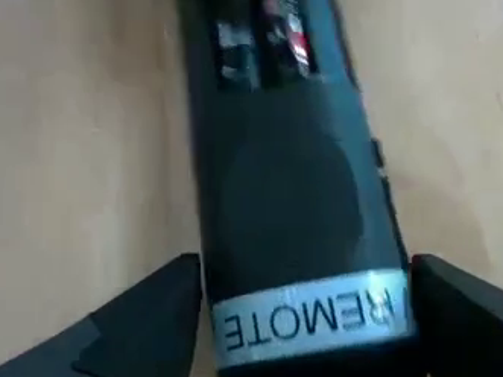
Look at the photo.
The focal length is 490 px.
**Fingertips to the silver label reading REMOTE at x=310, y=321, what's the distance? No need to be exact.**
2 centimeters in a straight line.

